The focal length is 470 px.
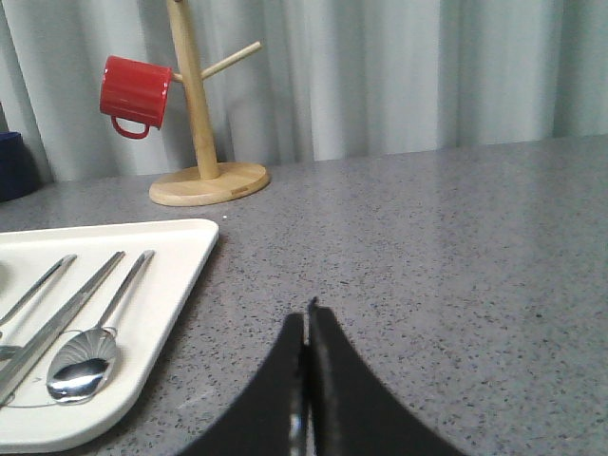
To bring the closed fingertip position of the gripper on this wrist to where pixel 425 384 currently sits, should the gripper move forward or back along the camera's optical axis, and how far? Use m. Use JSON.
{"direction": "forward", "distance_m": 0.123}

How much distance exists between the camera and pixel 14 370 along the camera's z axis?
0.27 m

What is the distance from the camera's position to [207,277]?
36.8 cm

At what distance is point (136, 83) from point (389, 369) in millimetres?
401

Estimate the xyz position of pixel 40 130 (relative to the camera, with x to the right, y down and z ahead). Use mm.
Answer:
(-369, -122, 669)

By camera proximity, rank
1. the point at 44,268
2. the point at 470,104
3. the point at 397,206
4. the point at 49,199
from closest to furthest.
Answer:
1. the point at 44,268
2. the point at 397,206
3. the point at 49,199
4. the point at 470,104

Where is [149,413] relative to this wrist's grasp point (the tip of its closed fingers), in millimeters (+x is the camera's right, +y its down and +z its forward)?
(-80, 68, 123)

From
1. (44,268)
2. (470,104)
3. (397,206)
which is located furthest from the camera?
(470,104)

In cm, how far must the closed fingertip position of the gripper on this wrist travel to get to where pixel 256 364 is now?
16.1

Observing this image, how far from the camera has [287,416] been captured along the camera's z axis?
0.07 metres

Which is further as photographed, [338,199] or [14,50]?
[14,50]

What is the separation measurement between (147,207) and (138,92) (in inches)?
5.03

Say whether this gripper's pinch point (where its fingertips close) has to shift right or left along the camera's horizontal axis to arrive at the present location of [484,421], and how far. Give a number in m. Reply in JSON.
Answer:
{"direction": "right", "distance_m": 0.081}

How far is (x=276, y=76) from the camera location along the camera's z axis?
0.64 metres

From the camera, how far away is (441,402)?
0.23m

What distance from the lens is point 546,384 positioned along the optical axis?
23.2 centimetres

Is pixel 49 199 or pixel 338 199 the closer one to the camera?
pixel 338 199

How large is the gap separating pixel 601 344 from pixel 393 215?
0.22 metres

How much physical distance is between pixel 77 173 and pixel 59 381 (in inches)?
19.82

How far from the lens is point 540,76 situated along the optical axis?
0.62 metres

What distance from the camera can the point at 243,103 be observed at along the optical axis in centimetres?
64.4

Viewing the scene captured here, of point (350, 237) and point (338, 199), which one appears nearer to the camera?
point (350, 237)

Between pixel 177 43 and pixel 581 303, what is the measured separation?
1.502ft

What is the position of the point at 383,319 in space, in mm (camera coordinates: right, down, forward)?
(52, 65, 295)

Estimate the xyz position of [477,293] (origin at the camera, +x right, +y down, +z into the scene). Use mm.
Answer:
(118, 51, 314)

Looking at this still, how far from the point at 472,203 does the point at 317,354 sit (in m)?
0.41

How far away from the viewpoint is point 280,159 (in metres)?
0.68
